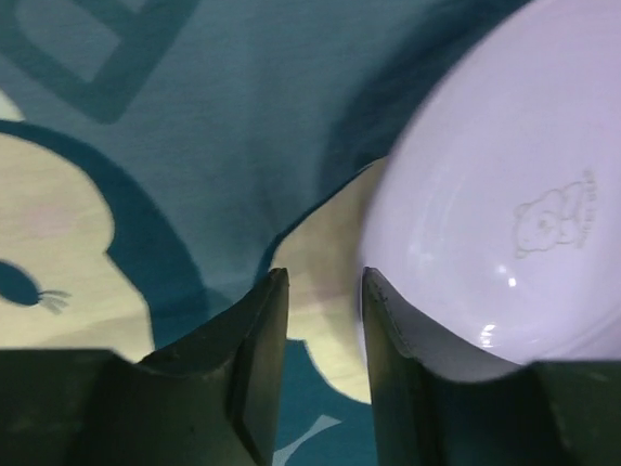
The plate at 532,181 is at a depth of 0.164 m.
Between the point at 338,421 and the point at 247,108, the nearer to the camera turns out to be the point at 247,108.
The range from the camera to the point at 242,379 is 0.070 m.
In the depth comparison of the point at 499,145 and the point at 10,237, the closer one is the point at 10,237.
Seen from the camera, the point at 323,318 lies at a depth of 0.173 m.
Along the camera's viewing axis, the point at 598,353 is 0.216 m out.
